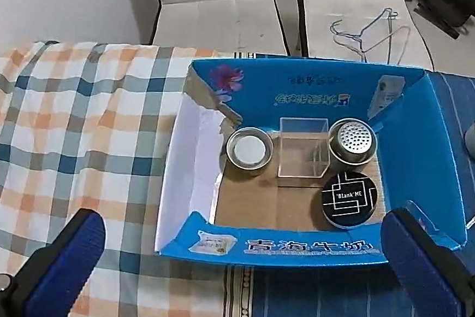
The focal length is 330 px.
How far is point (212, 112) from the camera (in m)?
0.458
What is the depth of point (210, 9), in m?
1.066
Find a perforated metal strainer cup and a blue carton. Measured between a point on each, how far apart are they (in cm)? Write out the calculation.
Perforated metal strainer cup: pixel (350, 136), depth ≈ 40.9 cm
Blue carton: pixel (226, 94), depth ≈ 45.0 cm
Gap across the image ≈ 16.8 cm
Depth gap = 45.0 - 40.9 = 4.1 cm
Distance = √(gap across the image² + depth gap²) = √(16.8² + 4.1²) = 17.3 cm
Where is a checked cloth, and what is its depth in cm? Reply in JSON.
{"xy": [62, 129], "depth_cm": 48.8}
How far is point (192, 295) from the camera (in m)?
0.368
